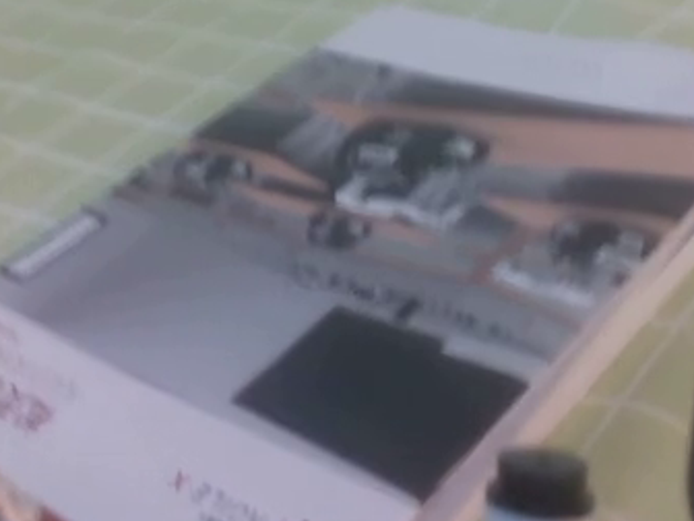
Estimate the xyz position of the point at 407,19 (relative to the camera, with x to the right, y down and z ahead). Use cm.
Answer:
(2.7, -10.9, 55.8)

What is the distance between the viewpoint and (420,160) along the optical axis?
458mm

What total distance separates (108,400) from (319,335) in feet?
0.218

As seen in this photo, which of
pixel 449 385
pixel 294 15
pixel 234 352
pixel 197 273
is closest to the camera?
pixel 449 385

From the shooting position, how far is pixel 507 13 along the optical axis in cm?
59.9

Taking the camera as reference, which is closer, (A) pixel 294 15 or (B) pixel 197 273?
(B) pixel 197 273

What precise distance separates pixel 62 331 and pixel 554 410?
0.165 meters

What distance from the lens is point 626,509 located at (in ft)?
1.118

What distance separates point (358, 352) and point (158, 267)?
0.315ft

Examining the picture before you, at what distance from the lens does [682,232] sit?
0.394 meters

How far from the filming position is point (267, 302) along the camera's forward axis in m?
0.407

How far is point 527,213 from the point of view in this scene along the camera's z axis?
1.353ft

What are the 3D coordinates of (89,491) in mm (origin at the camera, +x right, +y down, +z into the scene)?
(-71, 64, 355)

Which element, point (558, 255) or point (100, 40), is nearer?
point (558, 255)

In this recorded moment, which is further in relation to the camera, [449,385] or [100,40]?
[100,40]

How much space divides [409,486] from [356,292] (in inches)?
3.50

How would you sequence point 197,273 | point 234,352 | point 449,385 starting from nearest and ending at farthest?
1. point 449,385
2. point 234,352
3. point 197,273

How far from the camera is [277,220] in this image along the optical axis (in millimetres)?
446

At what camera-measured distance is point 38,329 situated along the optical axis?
1.383 ft

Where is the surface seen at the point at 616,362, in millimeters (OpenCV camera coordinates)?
(83, 31, 386)

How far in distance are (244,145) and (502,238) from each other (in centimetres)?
13.3

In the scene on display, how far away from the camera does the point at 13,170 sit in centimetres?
58.2

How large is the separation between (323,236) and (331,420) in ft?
0.307
